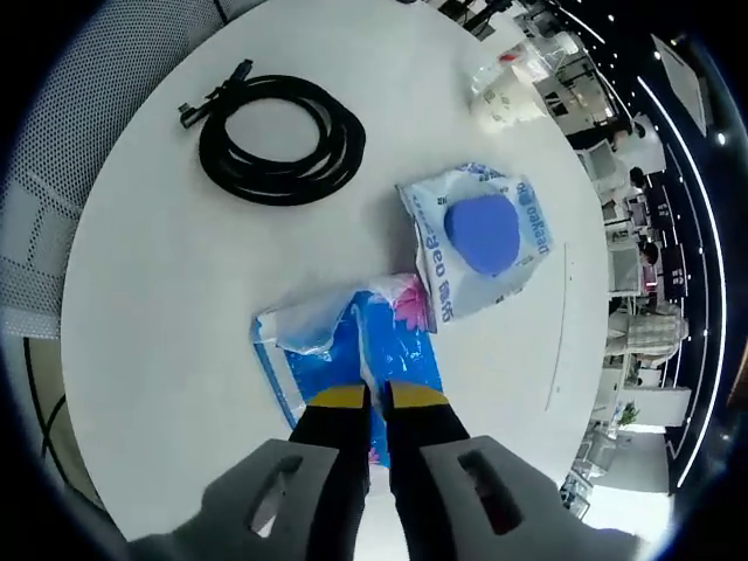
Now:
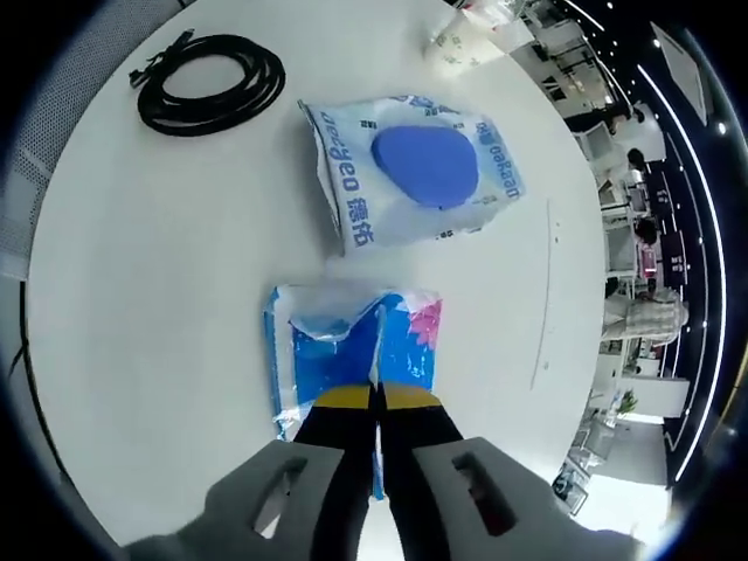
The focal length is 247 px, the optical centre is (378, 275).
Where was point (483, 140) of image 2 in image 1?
[522, 201]
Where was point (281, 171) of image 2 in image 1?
[372, 248]
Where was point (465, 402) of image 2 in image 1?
[498, 427]
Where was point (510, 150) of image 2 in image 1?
[538, 201]
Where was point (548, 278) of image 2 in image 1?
[563, 316]
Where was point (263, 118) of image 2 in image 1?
[348, 188]
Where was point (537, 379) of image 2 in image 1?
[550, 403]
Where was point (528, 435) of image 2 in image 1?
[541, 451]
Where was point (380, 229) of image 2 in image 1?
[456, 304]
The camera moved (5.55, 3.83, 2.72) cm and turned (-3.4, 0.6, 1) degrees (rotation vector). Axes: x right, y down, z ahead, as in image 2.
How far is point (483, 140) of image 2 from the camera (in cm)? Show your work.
Match in image 1: (522, 201)
Lens distortion: too large to triangulate
Depth by eye ≈ 22.0 cm
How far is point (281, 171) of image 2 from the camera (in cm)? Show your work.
Match in image 1: (372, 248)
Lens distortion: too large to triangulate
Depth by eye ≈ 13.7 cm
